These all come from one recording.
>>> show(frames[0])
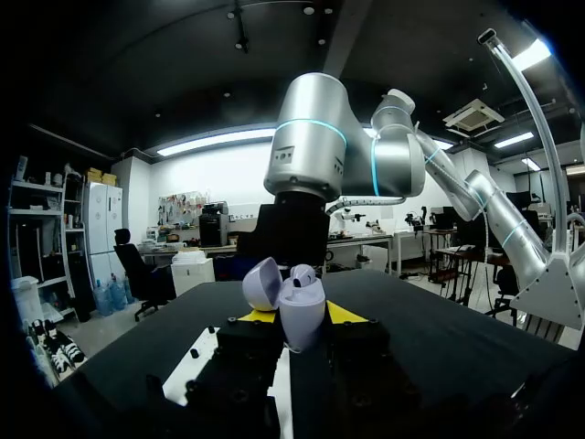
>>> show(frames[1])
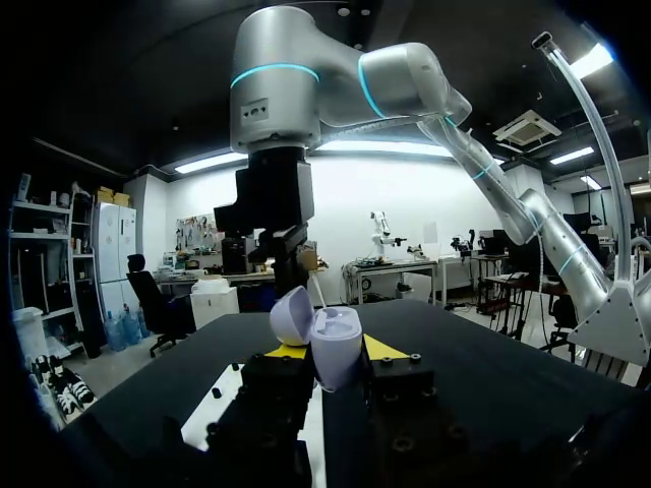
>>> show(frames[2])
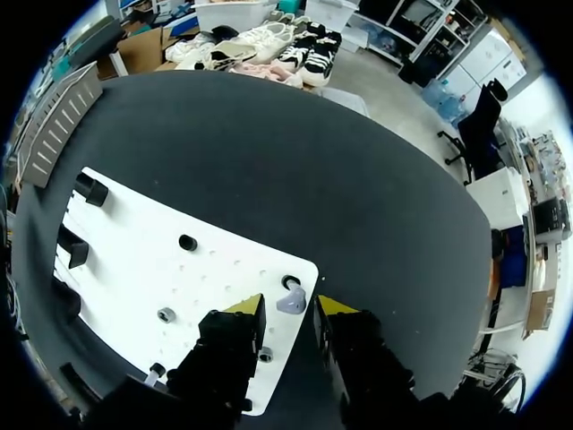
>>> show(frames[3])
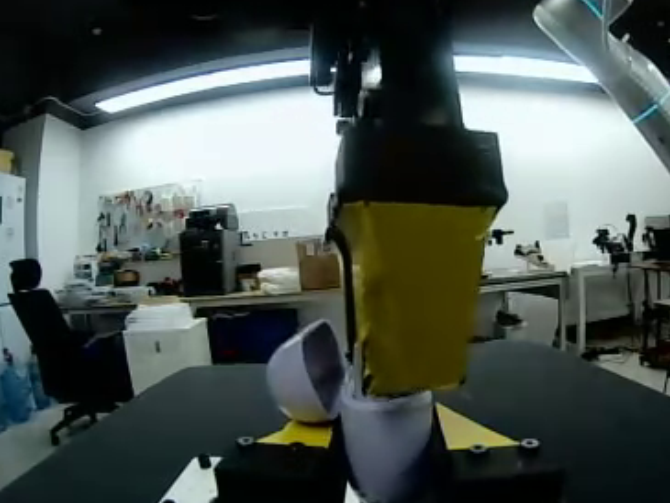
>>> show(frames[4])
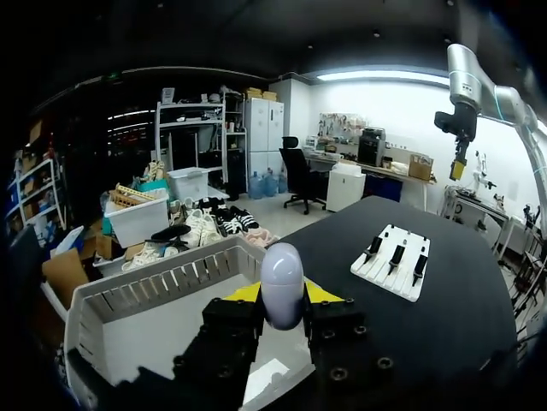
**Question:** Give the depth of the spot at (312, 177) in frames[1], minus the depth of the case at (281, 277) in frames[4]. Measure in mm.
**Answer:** 3047 millimetres

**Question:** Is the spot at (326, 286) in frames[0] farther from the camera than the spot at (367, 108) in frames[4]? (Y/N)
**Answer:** N

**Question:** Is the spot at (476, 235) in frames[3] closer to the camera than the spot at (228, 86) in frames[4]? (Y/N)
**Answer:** Y

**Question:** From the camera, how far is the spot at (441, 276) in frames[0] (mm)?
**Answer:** 2288 millimetres

